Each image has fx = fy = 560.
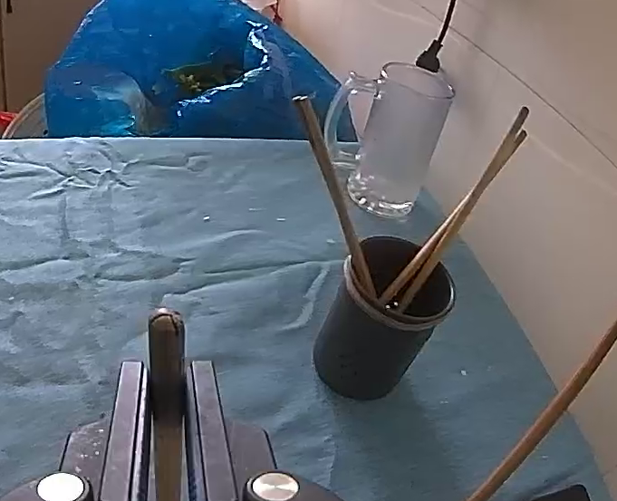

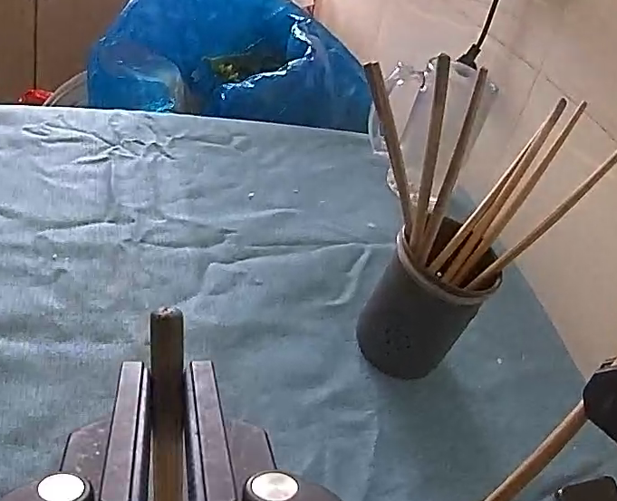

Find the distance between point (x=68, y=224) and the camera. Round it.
43 cm
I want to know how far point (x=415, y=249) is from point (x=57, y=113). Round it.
41 cm
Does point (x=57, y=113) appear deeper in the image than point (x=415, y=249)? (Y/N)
Y
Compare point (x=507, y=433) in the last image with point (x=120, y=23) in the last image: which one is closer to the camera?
point (x=507, y=433) in the last image
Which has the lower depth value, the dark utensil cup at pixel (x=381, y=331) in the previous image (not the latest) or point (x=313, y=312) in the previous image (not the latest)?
the dark utensil cup at pixel (x=381, y=331) in the previous image (not the latest)
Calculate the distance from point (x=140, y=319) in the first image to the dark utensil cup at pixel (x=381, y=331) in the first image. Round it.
19 cm
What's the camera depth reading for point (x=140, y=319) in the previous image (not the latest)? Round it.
42 cm
